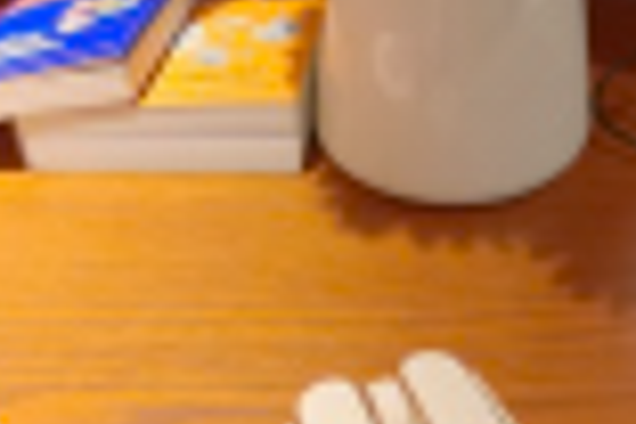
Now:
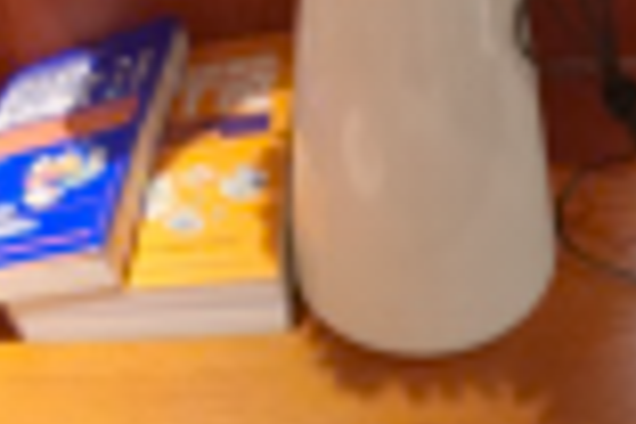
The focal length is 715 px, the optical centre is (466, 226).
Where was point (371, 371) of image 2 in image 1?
[379, 213]
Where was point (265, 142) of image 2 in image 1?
[304, 1]
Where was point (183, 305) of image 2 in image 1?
[194, 131]
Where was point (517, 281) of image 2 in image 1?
[544, 138]
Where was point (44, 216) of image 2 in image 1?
[72, 37]
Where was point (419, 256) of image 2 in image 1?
[444, 79]
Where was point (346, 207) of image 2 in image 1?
[373, 20]
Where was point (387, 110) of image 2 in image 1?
out of view
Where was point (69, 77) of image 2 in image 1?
out of view
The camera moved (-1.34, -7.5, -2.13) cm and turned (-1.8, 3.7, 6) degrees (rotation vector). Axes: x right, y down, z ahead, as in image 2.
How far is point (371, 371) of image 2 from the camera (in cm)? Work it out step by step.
Match in image 1: (379, 213)
Lens distortion: small
Corrected for the turn = (379, 213) rotated by (1.8, -3.7, -6) degrees = (330, 202)
Parallax in y = 202 − 371 = -169 px
Pixels from centre = 202 − 226 = -24 px
Depth = (focal length × move down − pixels from centre × move ahead) / parallax = (715 × (-7.5) − (-24) × (-2.13)) / (-169) = (-5362.5 − 51.12) / (-169) = -5413.62 / (-169) = 32.0 cm
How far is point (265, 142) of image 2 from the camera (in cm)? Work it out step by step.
Match in image 1: (304, 1)
Lens distortion: too large to triangulate
Estimated depth ≈ 37.2 cm
